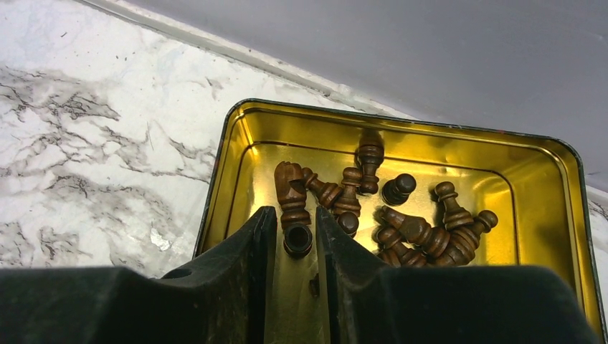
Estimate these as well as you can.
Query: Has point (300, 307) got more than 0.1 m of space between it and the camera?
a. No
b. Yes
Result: b
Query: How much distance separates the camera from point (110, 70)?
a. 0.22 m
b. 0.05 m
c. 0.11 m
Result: a
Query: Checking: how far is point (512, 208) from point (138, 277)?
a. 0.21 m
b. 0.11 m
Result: a
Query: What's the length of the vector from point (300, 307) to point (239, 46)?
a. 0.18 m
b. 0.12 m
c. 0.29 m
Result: a
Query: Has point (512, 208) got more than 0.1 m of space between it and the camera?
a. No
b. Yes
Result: b
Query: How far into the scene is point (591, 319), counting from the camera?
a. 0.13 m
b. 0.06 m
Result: a
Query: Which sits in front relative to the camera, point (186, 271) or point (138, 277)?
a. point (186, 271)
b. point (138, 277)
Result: b
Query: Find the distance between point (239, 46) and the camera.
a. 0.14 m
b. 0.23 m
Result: b
